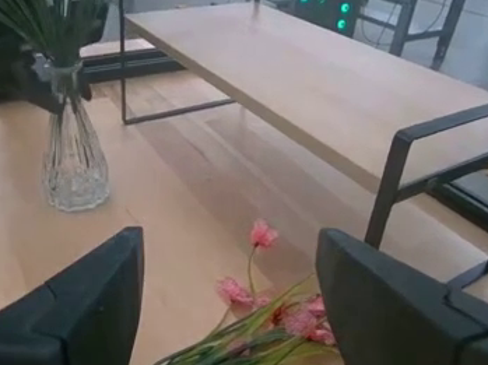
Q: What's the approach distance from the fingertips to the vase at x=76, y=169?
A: 32.9 centimeters.
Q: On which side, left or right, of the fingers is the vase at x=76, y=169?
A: Left.
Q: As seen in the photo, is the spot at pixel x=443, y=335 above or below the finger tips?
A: Below.
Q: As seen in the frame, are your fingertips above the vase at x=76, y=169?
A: No.
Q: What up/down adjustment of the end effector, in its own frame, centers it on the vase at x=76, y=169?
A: Down 9.8 centimeters.
